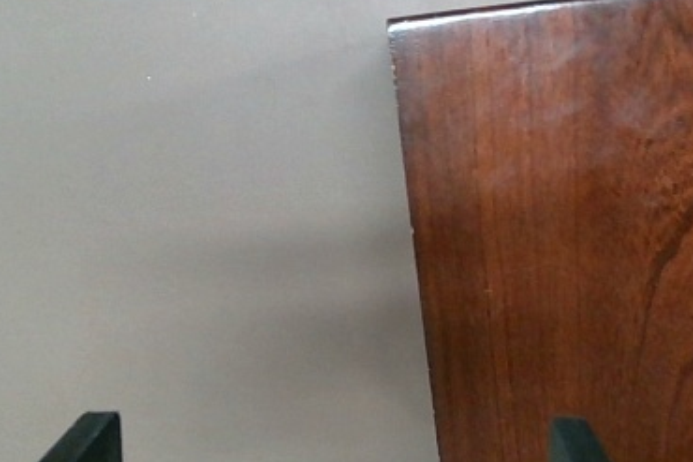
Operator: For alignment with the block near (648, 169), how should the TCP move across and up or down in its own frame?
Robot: 15.1cm right, then 3.8cm up
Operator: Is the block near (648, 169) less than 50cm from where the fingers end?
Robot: yes
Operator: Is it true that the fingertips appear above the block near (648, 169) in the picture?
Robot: no
